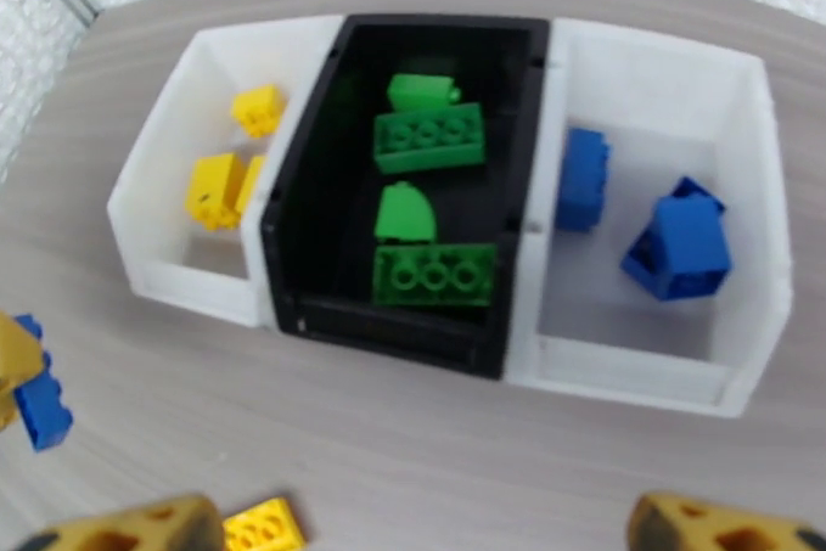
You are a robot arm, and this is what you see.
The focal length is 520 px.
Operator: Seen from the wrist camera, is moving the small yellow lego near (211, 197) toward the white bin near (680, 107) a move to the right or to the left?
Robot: Right.
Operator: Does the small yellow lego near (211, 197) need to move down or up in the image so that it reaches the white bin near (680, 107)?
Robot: Up.
